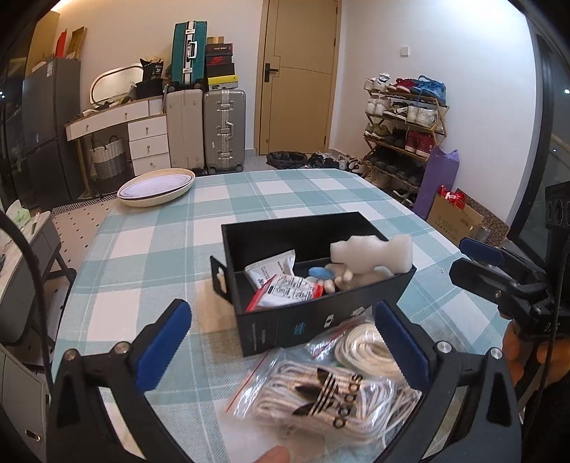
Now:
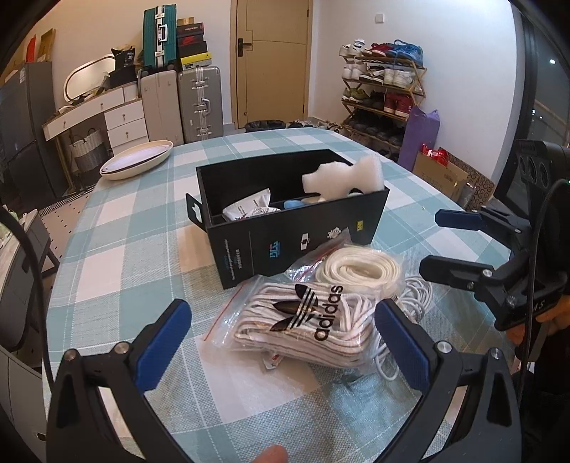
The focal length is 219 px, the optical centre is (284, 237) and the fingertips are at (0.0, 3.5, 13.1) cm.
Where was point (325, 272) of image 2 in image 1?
[344, 349]
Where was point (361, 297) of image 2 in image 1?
[377, 386]
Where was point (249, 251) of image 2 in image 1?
[274, 331]
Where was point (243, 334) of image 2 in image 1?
[264, 409]
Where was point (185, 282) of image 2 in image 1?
[204, 344]
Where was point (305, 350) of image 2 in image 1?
[322, 431]
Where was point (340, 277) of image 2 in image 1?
[358, 357]
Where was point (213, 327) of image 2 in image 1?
[234, 399]
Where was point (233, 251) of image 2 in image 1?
[259, 331]
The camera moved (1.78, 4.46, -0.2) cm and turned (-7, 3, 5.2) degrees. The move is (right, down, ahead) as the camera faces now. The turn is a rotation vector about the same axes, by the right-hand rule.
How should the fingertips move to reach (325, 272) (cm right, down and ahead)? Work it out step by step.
In image 1: (344, 349)
Lens distortion: too large to triangulate
Estimated depth: about 19.4 cm
Right of the camera: about 3.7 cm
Down from the camera: about 3.3 cm
Offset = (right, down, depth) - fingertips = (3.7, 3.3, 19.4) - (0.0, 3.5, 13.1) = (3.7, -0.2, 6.3) cm
Is that point where the fingertips would close? no
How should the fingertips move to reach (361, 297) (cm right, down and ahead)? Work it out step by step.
In image 1: (377, 386)
Lens distortion: too large to triangulate
Estimated depth: about 12.9 cm
Right of the camera: about 4.9 cm
Down from the camera: about 3.8 cm
Offset = (right, down, depth) - fingertips = (4.9, 3.8, 12.9) - (0.0, 3.5, 13.1) = (4.9, 0.3, -0.2) cm
Is that point where the fingertips would close? maybe
